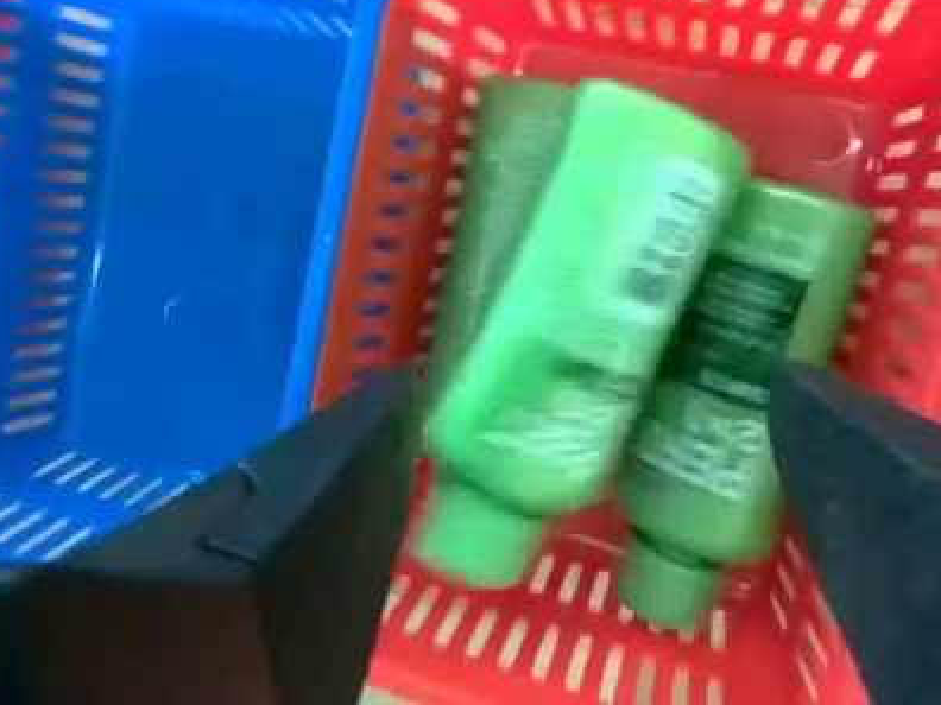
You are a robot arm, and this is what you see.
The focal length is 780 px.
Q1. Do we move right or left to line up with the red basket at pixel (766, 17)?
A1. Going by the photo, right.

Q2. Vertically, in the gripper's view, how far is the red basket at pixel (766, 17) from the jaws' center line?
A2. Around 50 mm up, I think.

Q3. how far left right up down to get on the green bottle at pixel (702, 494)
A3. Just 24 mm to the right and 44 mm down.

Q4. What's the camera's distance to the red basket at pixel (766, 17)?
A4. The camera is 153 mm from the red basket at pixel (766, 17).

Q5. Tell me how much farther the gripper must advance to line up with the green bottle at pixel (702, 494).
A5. I'd say 40 mm.

